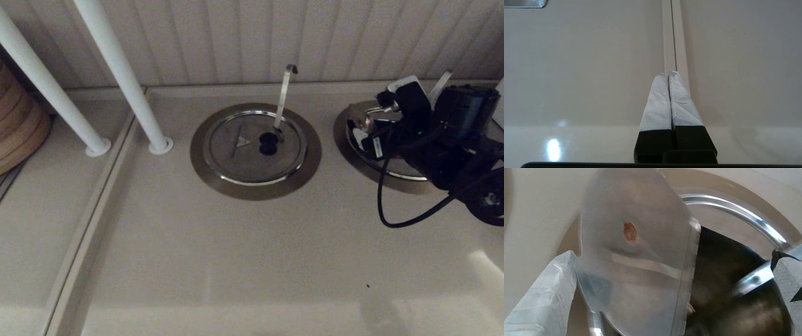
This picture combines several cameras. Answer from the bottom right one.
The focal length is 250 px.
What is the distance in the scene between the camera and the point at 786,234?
0.275 m

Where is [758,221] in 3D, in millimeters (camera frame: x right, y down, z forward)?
(114, -33, 267)

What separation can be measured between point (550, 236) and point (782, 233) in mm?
234

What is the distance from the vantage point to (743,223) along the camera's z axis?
0.266m

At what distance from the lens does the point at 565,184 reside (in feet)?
0.712

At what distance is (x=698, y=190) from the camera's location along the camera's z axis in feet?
0.845

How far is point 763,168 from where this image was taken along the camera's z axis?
31.7 cm

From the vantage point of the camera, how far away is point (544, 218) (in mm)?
199

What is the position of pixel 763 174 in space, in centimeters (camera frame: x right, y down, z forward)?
(14.3, -9.9, 32.2)

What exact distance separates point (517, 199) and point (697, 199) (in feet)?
0.525

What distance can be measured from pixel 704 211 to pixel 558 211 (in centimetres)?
13.7

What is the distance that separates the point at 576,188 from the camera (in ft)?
0.718

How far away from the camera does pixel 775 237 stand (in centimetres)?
26.7

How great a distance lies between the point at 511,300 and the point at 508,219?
0.205 feet

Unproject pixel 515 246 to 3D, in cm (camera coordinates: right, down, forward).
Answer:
(-10.0, -0.4, 18.2)

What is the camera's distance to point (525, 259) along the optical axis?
18.1 cm

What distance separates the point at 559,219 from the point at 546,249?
2.8 centimetres
